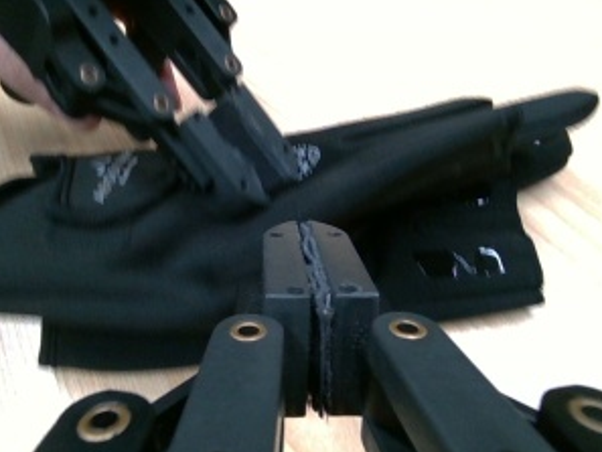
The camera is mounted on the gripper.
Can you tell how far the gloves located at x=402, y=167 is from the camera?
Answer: 16.1 centimetres
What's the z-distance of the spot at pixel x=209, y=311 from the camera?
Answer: 15.4 centimetres
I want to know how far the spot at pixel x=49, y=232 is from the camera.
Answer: 17.0 centimetres
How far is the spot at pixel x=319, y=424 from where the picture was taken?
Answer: 14.2 centimetres
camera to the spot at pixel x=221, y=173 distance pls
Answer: 15.2 centimetres
